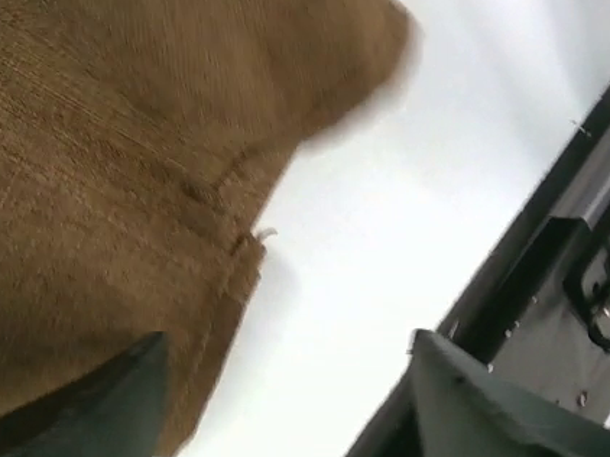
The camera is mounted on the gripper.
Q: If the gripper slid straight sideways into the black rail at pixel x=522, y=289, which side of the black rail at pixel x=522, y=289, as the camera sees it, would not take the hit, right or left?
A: right
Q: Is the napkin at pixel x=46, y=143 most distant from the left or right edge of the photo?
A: right
